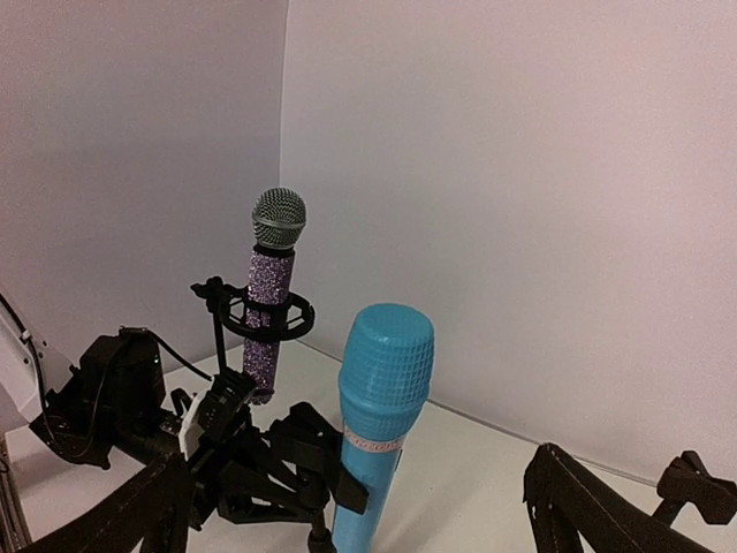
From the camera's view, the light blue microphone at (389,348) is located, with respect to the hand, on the right.
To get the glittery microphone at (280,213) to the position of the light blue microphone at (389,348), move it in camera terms 8.3 cm to the right, 8.7 cm down and 17.5 cm back.
